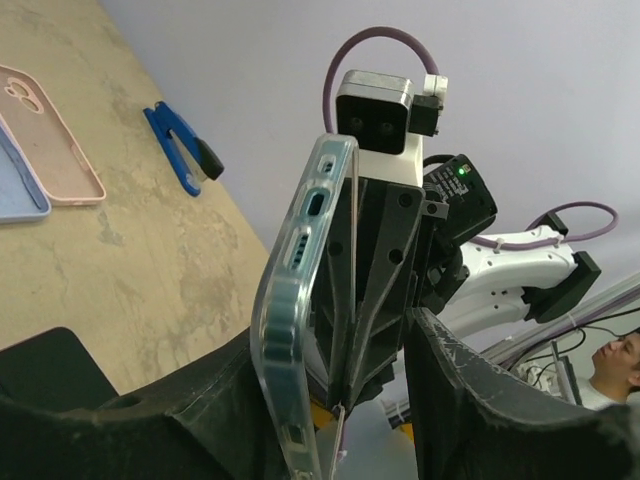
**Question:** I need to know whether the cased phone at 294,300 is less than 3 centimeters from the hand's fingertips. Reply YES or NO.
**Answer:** NO

